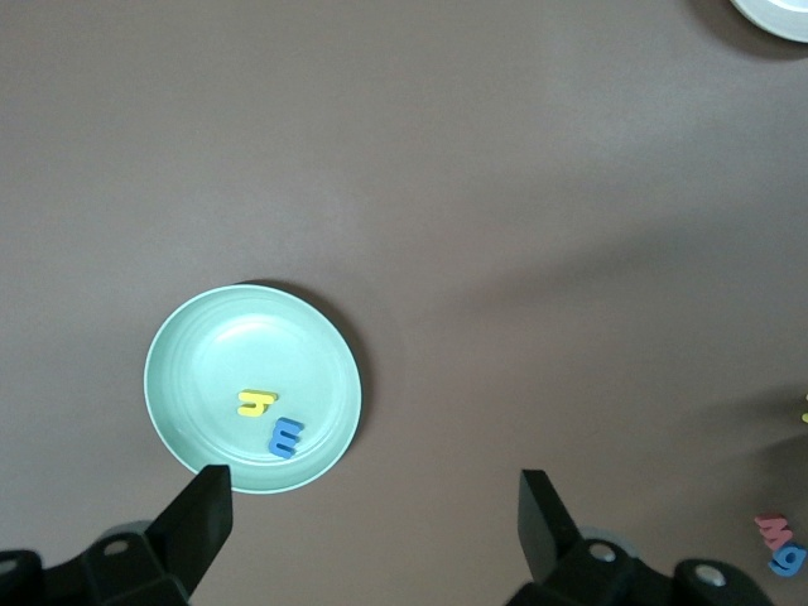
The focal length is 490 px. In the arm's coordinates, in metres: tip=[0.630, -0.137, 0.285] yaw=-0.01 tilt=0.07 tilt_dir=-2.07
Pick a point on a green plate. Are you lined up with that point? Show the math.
Green plate: at (183, 360)
Spot straight below the gripper: (407, 327)
Gap right in the picture ≈ -0.210 m
Gap up in the picture ≈ -0.028 m
Picture right, in the arm's axes = (cos(yaw), sin(yaw)) = (cos(-0.01), sin(-0.01)) = (1.000, -0.010)
Picture up, in the arm's axes = (-sin(yaw), cos(yaw)) = (0.010, 1.000)
Move = gap right × picture right + gap up × picture up = -0.210 × (1.000, -0.010) + (-0.028) × (0.010, 1.000) = (-0.210, -0.026) m
New position = tip + move = (0.630, -0.137) + (-0.210, -0.026) = (0.420, -0.163) m
Length of the move = √((-0.210)² + (-0.026)²) = 0.212 m
Lined up (within 0.02 m)? 0.212 ≥ 0.02, so no
